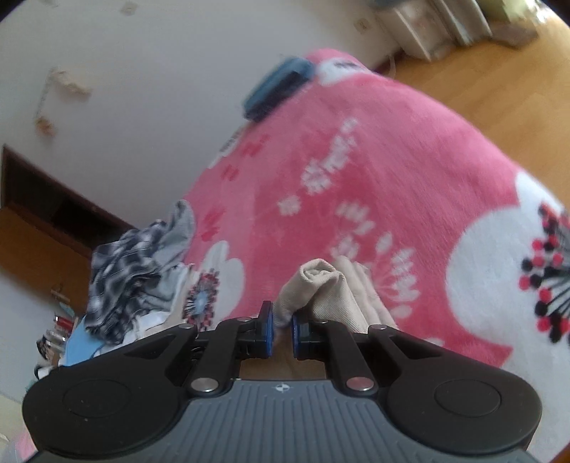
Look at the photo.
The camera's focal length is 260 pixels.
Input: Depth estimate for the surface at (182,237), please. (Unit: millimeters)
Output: 659 mm
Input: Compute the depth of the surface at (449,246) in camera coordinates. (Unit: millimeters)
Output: 182 mm
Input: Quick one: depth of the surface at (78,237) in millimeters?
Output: 2029 mm
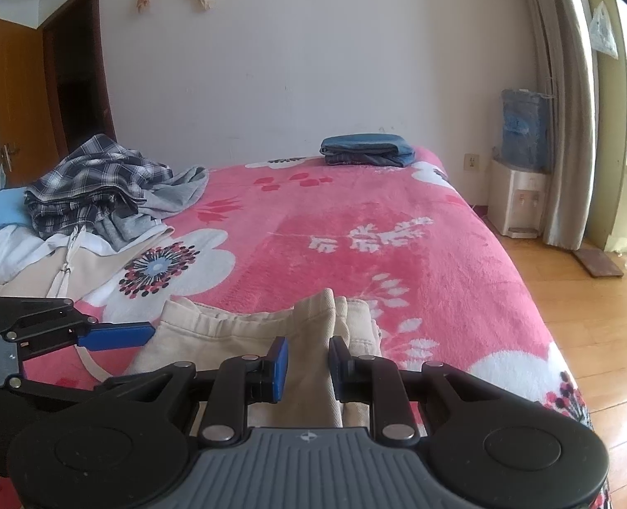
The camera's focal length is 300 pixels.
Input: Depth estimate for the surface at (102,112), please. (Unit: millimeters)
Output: 1595 mm
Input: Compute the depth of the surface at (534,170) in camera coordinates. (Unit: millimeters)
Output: 1182 mm
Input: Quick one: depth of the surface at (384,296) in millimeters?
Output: 291 mm
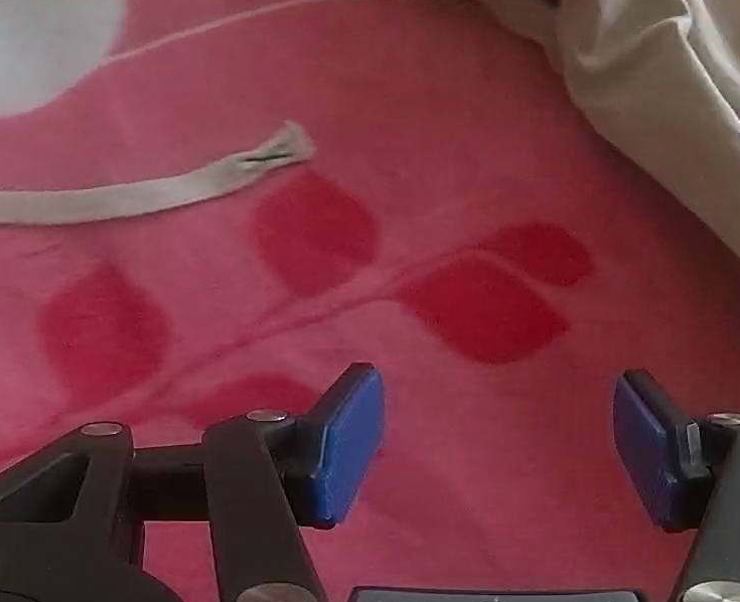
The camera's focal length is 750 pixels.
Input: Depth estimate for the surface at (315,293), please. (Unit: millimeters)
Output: 269 mm
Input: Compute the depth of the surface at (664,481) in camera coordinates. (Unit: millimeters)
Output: 98 mm
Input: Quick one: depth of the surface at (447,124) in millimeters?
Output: 306 mm
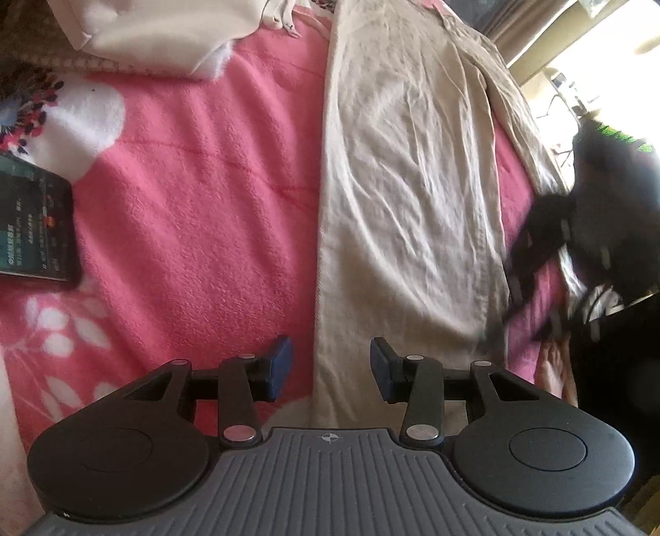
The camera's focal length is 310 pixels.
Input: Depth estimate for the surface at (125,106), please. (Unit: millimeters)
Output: 159 mm
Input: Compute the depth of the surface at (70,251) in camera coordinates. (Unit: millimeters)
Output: 129 mm
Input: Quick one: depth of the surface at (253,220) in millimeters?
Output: 181 mm
